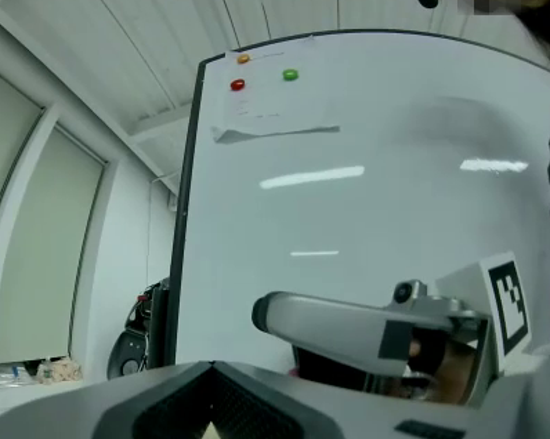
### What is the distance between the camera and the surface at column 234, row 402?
2.7 in

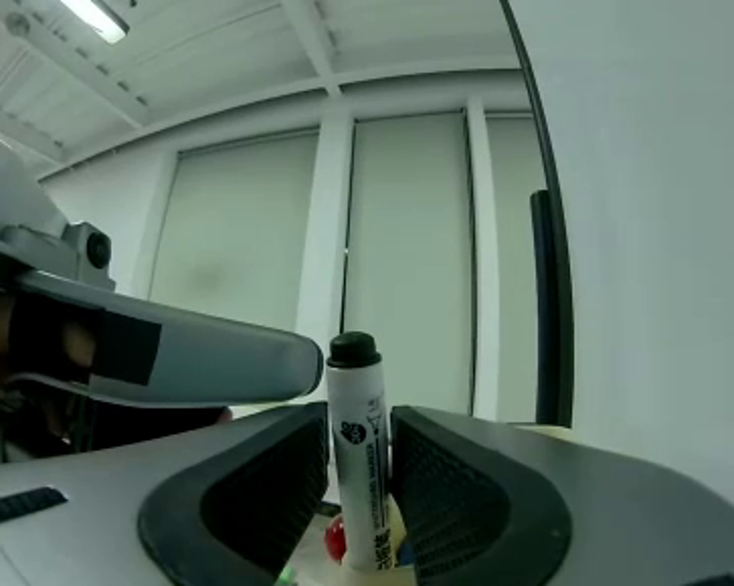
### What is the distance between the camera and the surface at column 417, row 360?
71.8 in

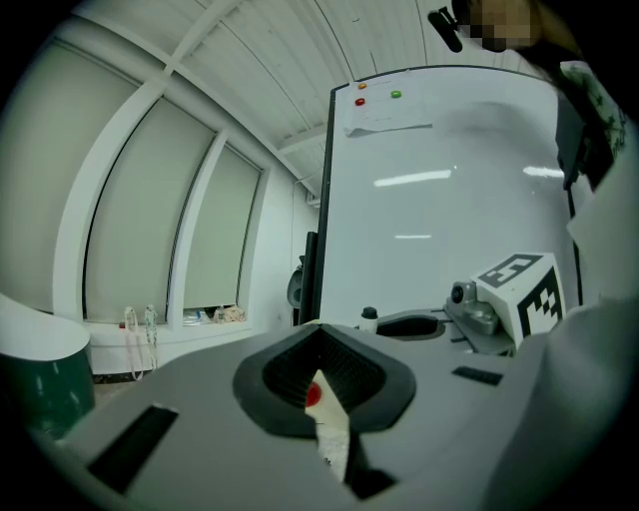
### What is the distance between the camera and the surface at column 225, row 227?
64.0 in

